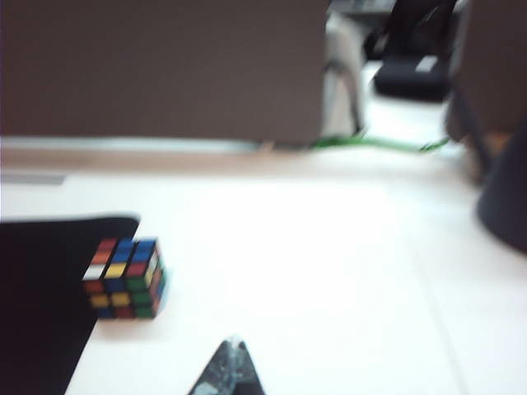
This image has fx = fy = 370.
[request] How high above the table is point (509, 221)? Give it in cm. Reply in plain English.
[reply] Point (509, 221) is 3.1 cm above the table.
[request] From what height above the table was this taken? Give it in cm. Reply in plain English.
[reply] The camera is 29.6 cm above the table.
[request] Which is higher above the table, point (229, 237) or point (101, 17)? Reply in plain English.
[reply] The one that's higher is point (101, 17).
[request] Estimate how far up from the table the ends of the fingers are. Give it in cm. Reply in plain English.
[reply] To bring its tips level with the table, the hand must descend 21.4 cm.
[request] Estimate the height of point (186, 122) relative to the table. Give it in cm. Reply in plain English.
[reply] Relative to the table, the height of point (186, 122) is 5.8 cm.
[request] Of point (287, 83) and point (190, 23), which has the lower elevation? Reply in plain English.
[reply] Of point (287, 83) and point (190, 23), point (287, 83) is lower.
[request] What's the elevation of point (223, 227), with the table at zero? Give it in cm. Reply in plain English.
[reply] Point (223, 227) is 0.0 cm above the table.
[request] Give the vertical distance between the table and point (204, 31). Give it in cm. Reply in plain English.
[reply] Point (204, 31) is 20.8 cm above the table.
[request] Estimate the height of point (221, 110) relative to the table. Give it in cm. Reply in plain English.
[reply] Point (221, 110) is 8.3 cm above the table.
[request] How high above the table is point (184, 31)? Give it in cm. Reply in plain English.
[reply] Relative to the table, the height of point (184, 31) is 20.8 cm.
